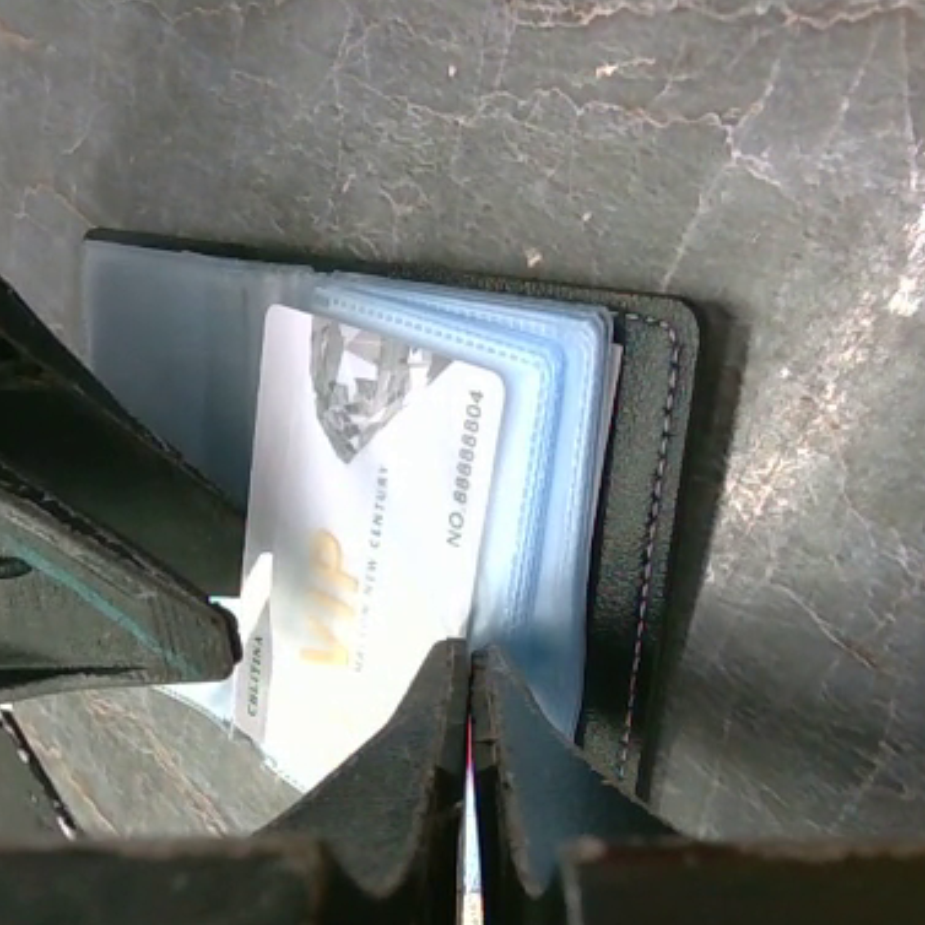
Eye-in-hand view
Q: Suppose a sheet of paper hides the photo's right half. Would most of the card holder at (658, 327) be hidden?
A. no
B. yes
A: B
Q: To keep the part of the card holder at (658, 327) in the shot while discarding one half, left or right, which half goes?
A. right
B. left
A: B
